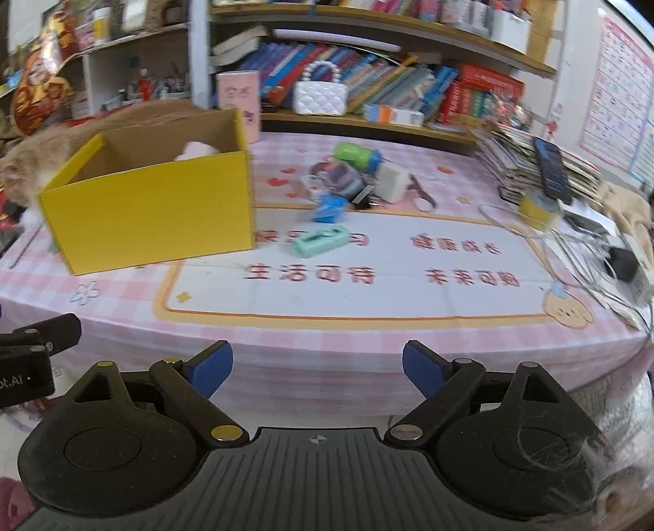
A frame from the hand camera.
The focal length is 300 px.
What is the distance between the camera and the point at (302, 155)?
Approximately 22.2 in.
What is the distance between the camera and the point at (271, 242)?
Approximately 13.9 in.
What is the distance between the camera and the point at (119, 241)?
Approximately 11.0 in.
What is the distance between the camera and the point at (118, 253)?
Approximately 11.4 in.
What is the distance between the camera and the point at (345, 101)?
Approximately 27.1 in.
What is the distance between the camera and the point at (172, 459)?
Approximately 1.8 in.
